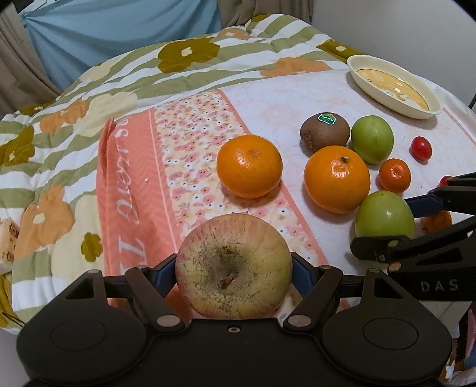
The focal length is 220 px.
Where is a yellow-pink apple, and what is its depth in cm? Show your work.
Position in the image: (233, 266)
Edges: (175, 266), (292, 266)
Apparent size = 292 - 175 = 117 px
Actual size ~ 6.7 cm
Distance from the camera = focal length * actual size / apparent size = 220 * 6.7 / 117 = 12.6 cm
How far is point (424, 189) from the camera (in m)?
0.195
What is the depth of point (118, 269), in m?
0.130
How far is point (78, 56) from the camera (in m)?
0.872
